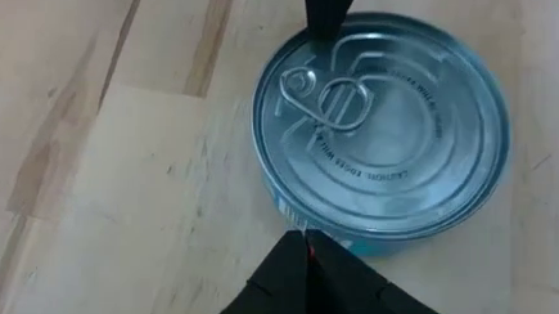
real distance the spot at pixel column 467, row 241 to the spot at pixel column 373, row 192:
6 cm
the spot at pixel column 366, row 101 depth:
14 cm
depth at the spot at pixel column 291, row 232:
10 cm
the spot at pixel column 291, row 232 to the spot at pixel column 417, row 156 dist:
6 cm
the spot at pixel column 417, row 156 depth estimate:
14 cm
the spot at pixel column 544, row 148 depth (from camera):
18 cm
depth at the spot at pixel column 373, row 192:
13 cm
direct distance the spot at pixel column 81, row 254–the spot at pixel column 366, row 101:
12 cm
